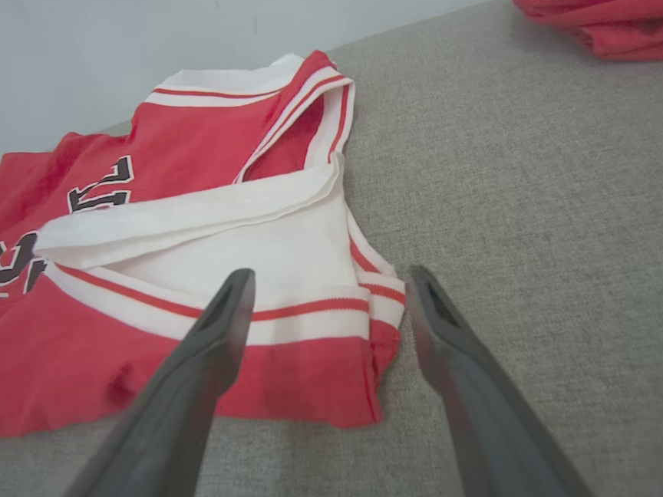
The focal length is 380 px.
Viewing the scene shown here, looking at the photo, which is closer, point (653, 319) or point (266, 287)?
point (653, 319)

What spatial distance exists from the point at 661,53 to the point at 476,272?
155mm

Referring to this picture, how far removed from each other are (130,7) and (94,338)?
489 millimetres

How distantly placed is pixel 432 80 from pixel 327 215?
124 millimetres

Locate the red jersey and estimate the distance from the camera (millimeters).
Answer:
(174, 140), 255 millimeters

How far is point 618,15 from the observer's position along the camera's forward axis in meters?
0.177

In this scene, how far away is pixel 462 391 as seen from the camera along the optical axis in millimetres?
70

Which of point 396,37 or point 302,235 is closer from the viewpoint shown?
point 302,235

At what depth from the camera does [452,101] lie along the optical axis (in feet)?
0.678

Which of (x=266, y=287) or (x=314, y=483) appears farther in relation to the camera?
(x=266, y=287)

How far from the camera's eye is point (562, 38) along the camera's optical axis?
0.710ft

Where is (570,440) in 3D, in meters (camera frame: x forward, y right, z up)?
(0.096, 0.065, -0.053)

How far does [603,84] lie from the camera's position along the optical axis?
17.9cm

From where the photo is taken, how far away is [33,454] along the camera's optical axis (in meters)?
0.147

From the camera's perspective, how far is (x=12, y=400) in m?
0.148

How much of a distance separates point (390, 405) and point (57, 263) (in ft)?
0.542

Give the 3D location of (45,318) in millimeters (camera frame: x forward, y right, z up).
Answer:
(171, -130, -32)

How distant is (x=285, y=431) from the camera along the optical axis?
4.84 inches
